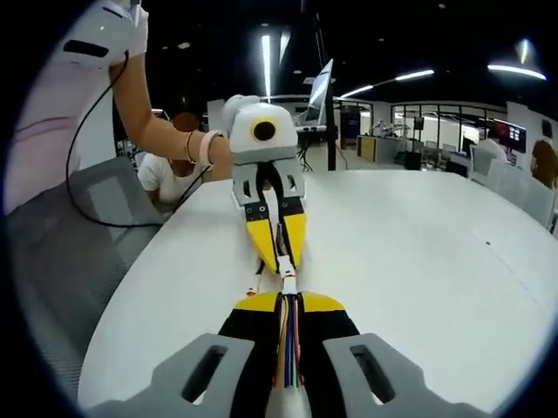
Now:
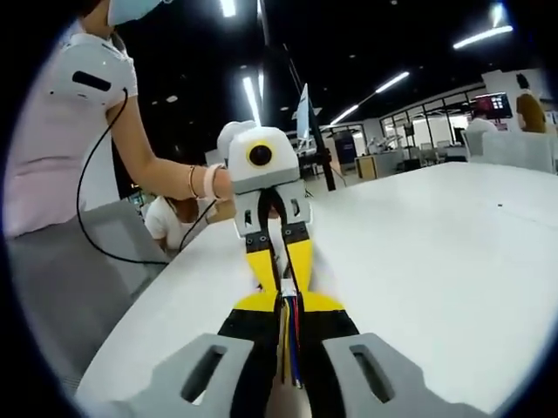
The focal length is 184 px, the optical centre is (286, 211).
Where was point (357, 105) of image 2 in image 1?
[371, 86]
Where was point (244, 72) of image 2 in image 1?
[265, 30]
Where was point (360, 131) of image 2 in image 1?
[369, 111]
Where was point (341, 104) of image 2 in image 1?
[356, 81]
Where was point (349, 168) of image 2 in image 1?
[349, 143]
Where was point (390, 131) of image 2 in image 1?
[399, 119]
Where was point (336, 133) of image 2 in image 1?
[345, 107]
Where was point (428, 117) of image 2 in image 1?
[440, 118]
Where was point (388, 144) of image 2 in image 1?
[394, 131]
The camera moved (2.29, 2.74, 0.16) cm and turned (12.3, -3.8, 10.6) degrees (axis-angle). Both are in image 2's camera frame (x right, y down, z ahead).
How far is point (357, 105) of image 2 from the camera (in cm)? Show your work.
Same point in image 1: (371, 86)
Lens distortion: too large to triangulate
Depth ≈ 442.5 cm
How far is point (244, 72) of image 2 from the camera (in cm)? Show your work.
Same point in image 1: (265, 30)
Lens distortion: too large to triangulate
Depth ≈ 220.0 cm
